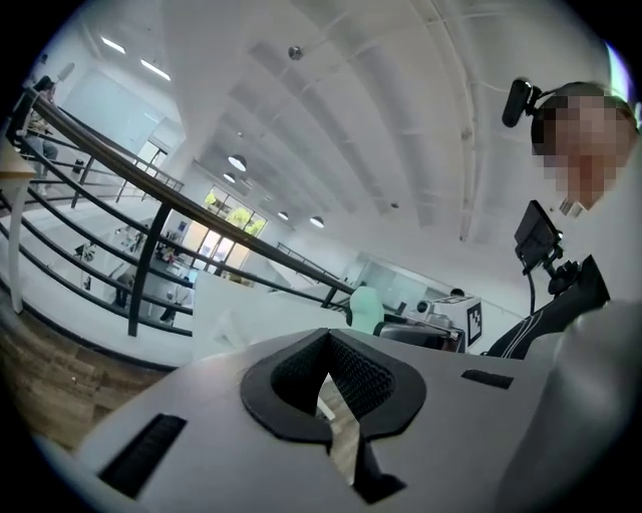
Q: Is the camera more than 2m away from the point at column 202, row 221? Reply YES or NO.
A: NO
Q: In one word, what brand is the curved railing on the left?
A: Unknown
Q: So how far away from us is the point at column 364, row 307 in this picture? Report lengths in meters. Leave out the unit.
A: 0.16
Q: Distance of the point at column 202, row 161 from the lens? Report lengths in meters. Leave out the unit.
A: 4.58
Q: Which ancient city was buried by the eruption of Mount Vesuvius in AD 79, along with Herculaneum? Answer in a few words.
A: Pompeii
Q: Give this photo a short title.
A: Gripper above a bright office
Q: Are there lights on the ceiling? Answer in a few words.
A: Yes, there are several.
